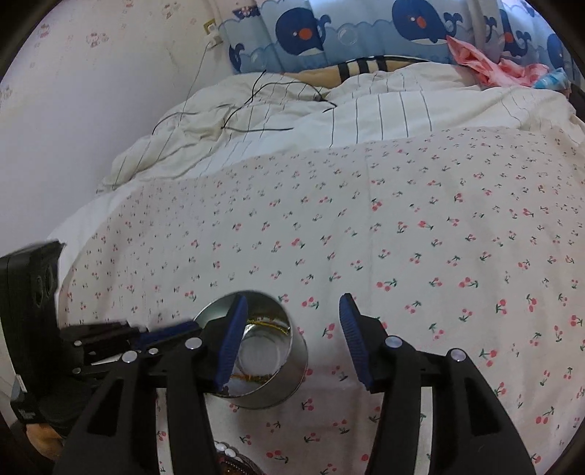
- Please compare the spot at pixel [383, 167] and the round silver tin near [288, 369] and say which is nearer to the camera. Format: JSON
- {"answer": "round silver tin near [288, 369]"}
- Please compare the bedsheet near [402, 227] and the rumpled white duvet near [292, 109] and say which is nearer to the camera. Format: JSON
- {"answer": "bedsheet"}
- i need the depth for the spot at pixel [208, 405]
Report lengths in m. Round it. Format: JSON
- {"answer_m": 0.16}
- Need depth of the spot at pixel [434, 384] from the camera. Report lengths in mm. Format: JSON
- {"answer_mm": 61}
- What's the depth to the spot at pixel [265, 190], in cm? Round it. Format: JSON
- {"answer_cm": 37}
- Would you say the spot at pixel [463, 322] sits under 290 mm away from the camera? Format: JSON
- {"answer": true}
